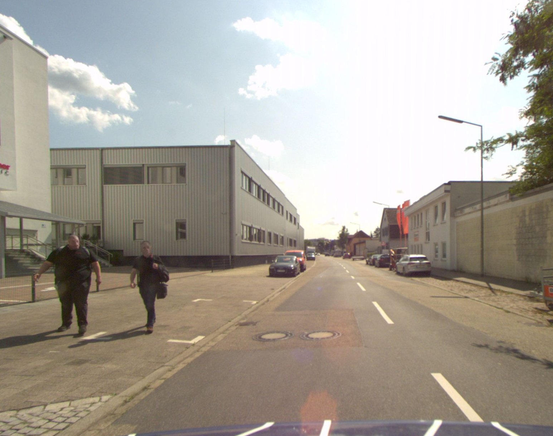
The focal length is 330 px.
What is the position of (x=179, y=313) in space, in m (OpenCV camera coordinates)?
(-2.64, 2.71, 9.42)

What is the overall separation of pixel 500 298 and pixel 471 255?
9.10 m

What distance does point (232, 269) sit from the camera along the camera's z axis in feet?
90.5

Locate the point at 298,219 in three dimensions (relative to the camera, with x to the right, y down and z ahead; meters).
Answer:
(5.20, 0.45, 71.56)

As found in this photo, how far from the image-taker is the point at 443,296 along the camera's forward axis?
11321 mm

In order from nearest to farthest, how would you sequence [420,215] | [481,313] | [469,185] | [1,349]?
1. [1,349]
2. [481,313]
3. [469,185]
4. [420,215]

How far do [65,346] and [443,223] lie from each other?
77.4 feet

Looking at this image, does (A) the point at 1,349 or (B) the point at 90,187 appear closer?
(A) the point at 1,349

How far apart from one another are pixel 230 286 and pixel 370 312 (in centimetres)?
870

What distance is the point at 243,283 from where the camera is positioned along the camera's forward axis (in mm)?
17142

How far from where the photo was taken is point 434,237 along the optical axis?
25.5m

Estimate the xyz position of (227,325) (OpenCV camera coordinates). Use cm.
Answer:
(-112, 261, 789)

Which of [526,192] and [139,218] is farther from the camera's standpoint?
[139,218]

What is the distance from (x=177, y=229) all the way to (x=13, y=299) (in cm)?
1815

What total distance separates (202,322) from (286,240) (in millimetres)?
46265

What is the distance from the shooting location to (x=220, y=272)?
2470 centimetres

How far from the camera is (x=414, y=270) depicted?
19765mm

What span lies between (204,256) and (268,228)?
1299 centimetres

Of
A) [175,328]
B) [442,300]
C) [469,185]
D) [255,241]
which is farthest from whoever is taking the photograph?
[255,241]

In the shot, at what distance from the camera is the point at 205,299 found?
38.7ft

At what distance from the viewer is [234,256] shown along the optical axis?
2873cm

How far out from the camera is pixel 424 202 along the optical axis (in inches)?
1081

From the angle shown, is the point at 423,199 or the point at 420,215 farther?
the point at 420,215
